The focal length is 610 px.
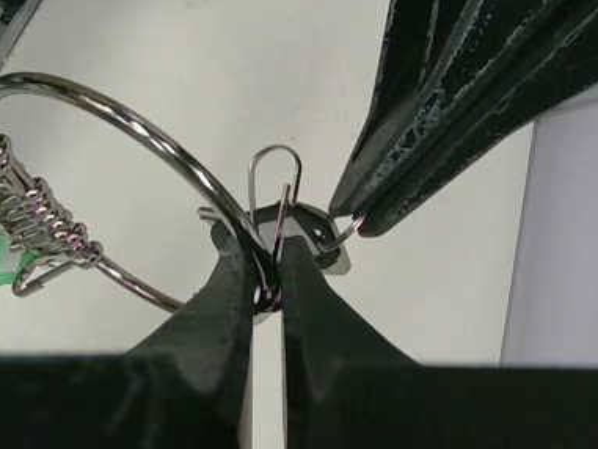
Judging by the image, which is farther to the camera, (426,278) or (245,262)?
(426,278)

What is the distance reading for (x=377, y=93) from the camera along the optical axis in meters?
0.153

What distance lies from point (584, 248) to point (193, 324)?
0.858 m

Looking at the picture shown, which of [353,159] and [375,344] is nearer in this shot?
[375,344]

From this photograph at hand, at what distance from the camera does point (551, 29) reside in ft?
0.377

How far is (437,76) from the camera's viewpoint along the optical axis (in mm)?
123

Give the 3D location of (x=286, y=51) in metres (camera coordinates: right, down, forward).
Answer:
(-0.014, -0.186, 0.642)

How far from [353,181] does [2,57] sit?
40.8 cm

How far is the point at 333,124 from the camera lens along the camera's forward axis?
680 millimetres

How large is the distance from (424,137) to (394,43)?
0.038 meters

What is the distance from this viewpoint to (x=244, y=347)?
0.085 metres

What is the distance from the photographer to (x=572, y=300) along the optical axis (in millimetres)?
831

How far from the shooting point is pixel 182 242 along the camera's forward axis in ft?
1.774

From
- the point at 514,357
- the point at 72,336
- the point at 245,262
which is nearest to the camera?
the point at 245,262

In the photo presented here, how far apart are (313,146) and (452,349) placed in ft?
1.055

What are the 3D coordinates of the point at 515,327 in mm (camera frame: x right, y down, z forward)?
(302, 142, 875)

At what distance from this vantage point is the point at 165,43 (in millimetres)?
543

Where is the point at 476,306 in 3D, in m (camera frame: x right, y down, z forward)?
(0.233, 0.107, 0.822)

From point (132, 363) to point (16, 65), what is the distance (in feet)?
1.598

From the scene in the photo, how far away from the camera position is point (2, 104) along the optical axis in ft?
1.465

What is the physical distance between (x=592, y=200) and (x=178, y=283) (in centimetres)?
62.4

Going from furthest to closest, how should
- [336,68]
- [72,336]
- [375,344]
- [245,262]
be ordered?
1. [336,68]
2. [72,336]
3. [245,262]
4. [375,344]

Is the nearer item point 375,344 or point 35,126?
point 375,344
